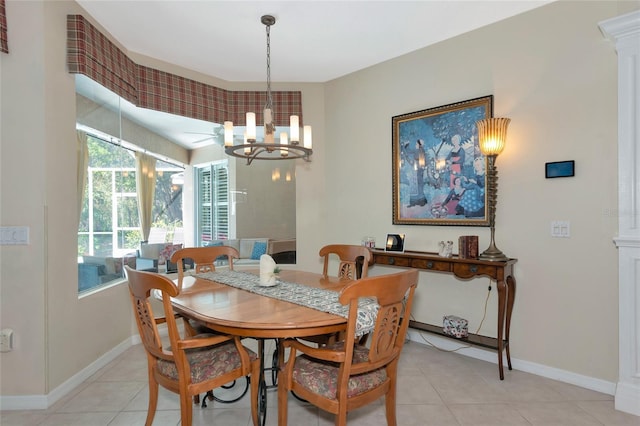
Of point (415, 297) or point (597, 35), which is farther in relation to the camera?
point (415, 297)

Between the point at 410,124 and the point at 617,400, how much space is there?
2.55m

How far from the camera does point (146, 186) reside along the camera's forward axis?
3.85 metres

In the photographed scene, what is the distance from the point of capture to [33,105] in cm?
224

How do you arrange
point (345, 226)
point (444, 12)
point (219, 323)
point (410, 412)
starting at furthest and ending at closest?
point (345, 226), point (444, 12), point (410, 412), point (219, 323)

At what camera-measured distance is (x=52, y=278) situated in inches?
90.9

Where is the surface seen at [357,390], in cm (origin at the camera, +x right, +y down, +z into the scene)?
(17, 82, 158)

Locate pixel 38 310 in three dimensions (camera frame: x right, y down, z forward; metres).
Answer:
(-1.85, 0.64, 2.23)

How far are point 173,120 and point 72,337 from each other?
2.37 meters

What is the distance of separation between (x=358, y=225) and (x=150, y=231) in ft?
7.87

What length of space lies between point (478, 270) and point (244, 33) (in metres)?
2.74

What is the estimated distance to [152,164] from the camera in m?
3.90

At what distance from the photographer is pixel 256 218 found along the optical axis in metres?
4.19

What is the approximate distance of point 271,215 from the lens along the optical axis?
165 inches

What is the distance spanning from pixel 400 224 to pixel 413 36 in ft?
5.63

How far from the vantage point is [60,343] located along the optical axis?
2359 mm

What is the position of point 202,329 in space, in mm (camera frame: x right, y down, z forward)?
(-818, 811, 2363)

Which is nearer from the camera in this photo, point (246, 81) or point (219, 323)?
point (219, 323)

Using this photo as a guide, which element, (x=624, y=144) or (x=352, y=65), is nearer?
(x=624, y=144)

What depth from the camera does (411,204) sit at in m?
3.29

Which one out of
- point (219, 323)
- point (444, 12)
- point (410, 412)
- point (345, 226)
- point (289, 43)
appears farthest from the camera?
point (345, 226)

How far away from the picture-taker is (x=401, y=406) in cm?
218

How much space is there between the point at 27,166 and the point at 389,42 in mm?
2982
